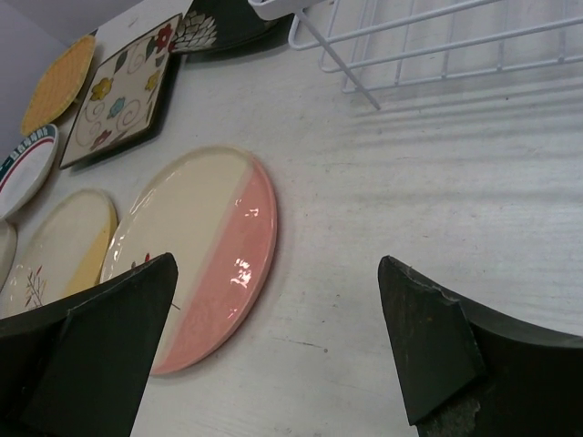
What depth would a depth sensor at the camera report for pixel (468, 82), in cm? Answer in JSON.

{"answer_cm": 24.1}

So how far away from us is pixel (213, 316) in this picture, in cm? Answer in JSON.

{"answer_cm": 27.2}

Compute the depth of pixel (152, 226) in camera coordinates. (in cm) Answer in JSON.

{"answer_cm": 36.8}

what depth is pixel (70, 196) at
(in cm) Answer in JSON.

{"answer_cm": 48.1}

